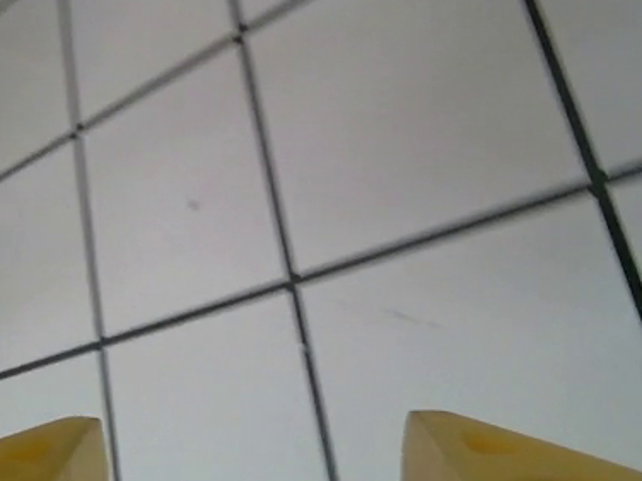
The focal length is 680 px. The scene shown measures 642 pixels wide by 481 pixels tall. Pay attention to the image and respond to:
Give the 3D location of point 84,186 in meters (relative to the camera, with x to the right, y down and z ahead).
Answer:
(-0.108, -0.024, 0.298)

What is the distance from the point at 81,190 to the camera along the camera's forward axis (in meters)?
0.299

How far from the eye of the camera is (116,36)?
0.975ft

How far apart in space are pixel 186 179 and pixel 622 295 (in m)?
0.159

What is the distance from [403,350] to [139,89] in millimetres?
162

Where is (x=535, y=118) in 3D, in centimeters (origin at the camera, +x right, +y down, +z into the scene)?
(6.1, -3.5, 19.9)

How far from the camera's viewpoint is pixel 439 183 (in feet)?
0.693

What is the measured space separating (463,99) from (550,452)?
0.482 feet

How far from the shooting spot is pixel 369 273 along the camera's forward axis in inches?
8.67

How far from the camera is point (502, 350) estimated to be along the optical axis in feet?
0.647

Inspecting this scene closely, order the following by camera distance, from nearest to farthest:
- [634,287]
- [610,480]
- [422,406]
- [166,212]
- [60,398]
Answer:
[610,480], [634,287], [422,406], [166,212], [60,398]

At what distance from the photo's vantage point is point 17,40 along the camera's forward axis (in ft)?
1.117

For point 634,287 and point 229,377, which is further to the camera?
point 229,377

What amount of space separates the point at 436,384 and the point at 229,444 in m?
0.081

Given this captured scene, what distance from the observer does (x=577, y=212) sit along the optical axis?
0.625ft

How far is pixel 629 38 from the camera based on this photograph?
0.188 meters

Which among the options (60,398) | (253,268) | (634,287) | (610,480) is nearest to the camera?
(610,480)

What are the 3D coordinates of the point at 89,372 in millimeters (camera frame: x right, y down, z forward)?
(-99, 57, 283)

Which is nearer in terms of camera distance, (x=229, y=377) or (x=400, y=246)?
(x=400, y=246)

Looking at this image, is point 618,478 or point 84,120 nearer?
point 618,478

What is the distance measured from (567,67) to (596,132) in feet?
0.068

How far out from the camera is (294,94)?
0.243 meters
